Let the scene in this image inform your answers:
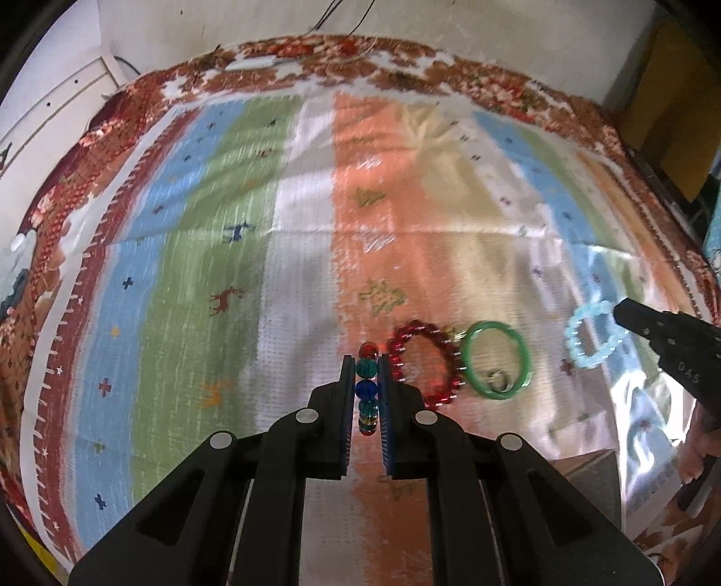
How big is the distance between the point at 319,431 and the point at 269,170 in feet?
1.11

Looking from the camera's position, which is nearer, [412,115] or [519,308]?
[519,308]

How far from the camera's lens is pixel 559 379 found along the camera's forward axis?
0.22 meters

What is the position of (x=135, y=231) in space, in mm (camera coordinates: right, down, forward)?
(-288, -83, 251)

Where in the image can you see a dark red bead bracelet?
(426, 365)

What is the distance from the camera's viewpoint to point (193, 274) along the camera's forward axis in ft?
0.77

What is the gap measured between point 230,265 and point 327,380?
14.3 cm

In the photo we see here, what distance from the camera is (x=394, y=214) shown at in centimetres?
29.8

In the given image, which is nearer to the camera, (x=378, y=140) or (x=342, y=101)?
(x=378, y=140)

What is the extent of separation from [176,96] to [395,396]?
0.83m

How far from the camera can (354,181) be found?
320 mm

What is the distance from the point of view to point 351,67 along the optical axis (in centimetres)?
53.7

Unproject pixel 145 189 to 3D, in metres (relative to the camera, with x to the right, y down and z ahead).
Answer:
(-0.322, -0.159, 0.288)

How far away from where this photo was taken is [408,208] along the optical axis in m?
0.31

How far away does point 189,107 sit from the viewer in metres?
0.42

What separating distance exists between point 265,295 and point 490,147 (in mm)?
454

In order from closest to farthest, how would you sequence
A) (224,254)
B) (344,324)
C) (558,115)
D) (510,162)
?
1. (344,324)
2. (224,254)
3. (510,162)
4. (558,115)

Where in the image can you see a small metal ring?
[498,378]

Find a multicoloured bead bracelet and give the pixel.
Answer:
(366, 383)

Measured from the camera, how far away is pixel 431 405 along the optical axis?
0.652 ft
